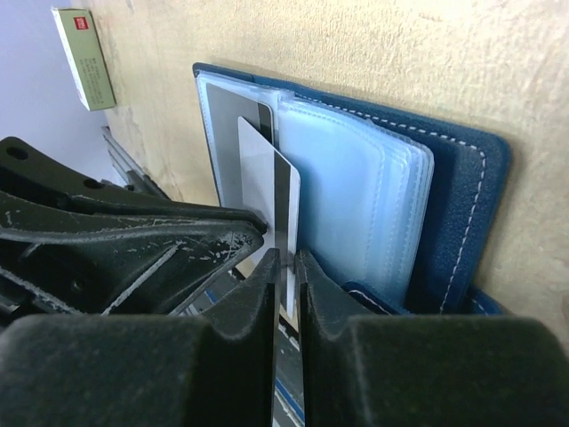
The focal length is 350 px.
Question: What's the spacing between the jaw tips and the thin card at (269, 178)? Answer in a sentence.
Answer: Right now, the thin card at (269, 178) is 1.3 in from the gripper tips.

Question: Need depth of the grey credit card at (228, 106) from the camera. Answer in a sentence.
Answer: The grey credit card at (228, 106) is at a depth of 6.3 in.

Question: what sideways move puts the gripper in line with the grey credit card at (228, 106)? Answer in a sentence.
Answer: Lining my fingers up with the grey credit card at (228, 106) takes a sideways move of 1.1 in to the left.

